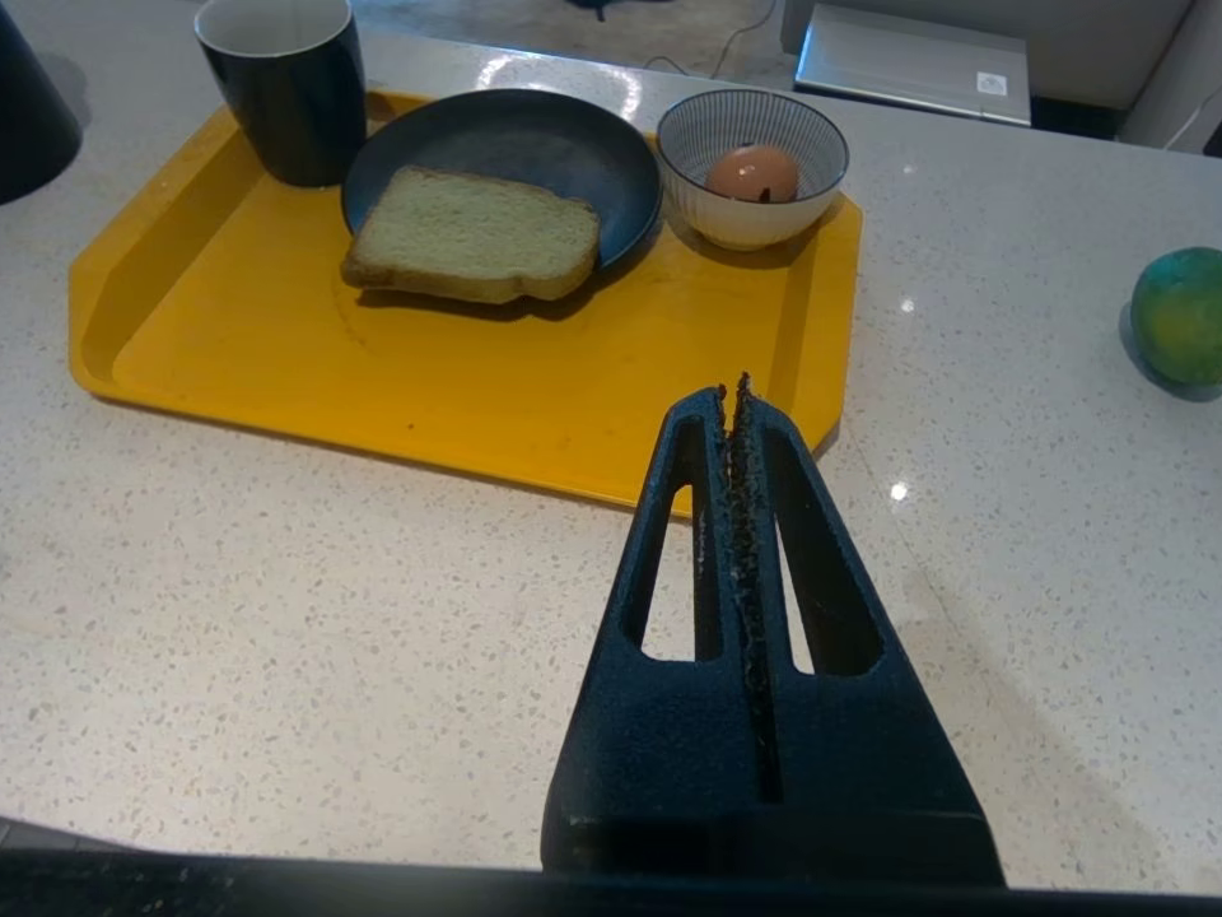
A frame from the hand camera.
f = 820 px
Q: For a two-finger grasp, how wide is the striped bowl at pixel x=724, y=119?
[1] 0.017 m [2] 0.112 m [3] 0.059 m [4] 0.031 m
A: 2
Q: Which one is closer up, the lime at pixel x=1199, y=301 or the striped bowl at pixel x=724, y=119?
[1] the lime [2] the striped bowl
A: 1
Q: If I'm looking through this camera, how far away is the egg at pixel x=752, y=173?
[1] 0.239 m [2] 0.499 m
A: 2
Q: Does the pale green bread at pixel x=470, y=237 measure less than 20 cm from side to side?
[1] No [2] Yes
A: 2
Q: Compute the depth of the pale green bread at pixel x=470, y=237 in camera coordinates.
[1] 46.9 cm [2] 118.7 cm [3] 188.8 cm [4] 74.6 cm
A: 1
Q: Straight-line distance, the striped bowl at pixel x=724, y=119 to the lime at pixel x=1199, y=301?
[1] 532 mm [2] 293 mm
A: 2
